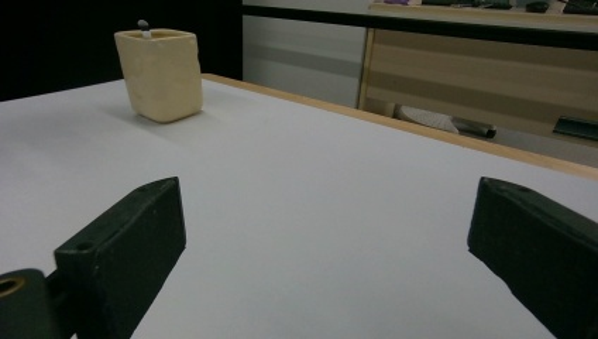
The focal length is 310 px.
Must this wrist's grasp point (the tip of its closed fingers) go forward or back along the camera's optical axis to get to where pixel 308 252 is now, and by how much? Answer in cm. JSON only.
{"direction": "forward", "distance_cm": 11.1}

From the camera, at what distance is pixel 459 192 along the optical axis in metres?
0.298

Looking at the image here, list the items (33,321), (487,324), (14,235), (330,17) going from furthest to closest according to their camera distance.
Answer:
(330,17), (14,235), (487,324), (33,321)

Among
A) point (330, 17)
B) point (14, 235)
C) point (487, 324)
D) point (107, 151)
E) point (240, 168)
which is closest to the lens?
point (487, 324)

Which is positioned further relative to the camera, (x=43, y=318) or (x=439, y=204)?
(x=439, y=204)

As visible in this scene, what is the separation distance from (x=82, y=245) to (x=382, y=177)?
0.291 metres

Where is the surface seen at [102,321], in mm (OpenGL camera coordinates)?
(-39, -30, -60)

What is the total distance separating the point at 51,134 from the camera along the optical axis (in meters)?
0.377

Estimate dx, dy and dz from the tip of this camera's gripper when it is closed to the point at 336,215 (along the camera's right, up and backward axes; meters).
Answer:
(0.024, -0.033, -0.150)

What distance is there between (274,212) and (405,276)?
114 millimetres

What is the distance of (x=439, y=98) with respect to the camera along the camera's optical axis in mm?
1373

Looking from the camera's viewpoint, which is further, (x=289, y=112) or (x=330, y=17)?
(x=330, y=17)

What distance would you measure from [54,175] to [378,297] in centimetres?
31.6

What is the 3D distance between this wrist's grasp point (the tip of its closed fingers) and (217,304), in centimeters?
11.8

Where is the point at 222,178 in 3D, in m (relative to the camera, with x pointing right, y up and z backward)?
(-0.076, -0.009, -0.306)

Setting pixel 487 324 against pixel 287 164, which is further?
pixel 287 164

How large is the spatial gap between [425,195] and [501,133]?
1907 mm

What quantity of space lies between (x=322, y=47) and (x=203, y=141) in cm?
132.5

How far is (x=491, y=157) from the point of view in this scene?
368 millimetres

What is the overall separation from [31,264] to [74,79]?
3.084 feet

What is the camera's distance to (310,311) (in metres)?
0.182

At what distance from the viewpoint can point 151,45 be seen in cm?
36.3

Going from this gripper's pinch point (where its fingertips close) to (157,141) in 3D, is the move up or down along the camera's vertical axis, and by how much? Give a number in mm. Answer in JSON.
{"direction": "up", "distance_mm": 40}

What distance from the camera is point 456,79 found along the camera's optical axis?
130.1 centimetres

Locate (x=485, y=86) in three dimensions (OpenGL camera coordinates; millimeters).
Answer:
(770, 338, -1250)

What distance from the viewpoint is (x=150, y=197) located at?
0.255 ft

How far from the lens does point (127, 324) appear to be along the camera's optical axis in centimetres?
6.6
